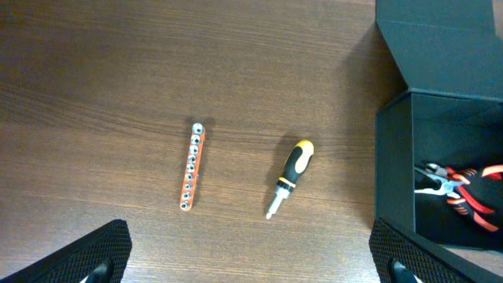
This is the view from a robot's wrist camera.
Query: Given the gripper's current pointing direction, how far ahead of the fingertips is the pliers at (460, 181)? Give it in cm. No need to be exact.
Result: 22
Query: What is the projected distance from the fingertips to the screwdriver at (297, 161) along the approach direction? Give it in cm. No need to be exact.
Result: 23
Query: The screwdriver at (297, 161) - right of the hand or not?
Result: yes
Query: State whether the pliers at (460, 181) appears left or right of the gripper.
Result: right
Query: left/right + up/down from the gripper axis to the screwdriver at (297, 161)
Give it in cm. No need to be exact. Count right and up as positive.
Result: [6, -10]
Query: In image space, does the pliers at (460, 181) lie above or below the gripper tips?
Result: above
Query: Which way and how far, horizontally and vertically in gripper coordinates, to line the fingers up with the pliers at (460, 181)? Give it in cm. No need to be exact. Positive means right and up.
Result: [29, -13]
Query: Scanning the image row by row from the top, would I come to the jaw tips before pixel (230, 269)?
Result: yes
